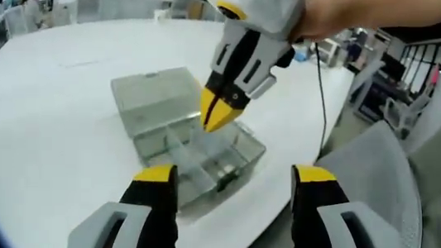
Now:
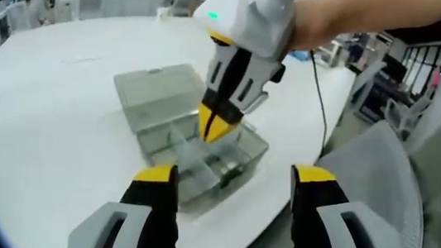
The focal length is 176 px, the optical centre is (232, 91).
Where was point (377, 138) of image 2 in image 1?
[376, 138]
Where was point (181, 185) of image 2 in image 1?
[180, 187]
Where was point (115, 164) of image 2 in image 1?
[113, 168]
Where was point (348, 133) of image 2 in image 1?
[347, 133]
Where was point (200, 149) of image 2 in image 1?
[197, 152]
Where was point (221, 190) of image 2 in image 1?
[218, 194]
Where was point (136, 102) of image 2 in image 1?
[133, 106]
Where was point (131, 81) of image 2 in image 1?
[127, 85]
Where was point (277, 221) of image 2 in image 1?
[277, 222]
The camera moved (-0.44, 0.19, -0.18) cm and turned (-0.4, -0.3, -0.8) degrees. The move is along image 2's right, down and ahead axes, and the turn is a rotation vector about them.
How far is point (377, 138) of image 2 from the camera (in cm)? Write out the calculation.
In image 1: (376, 138)
Lens distortion: too large to triangulate
Estimated depth ≈ 21.4 cm
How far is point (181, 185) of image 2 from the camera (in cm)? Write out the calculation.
In image 1: (180, 187)
Lens distortion: too large to triangulate
Estimated depth ≈ 21.1 cm
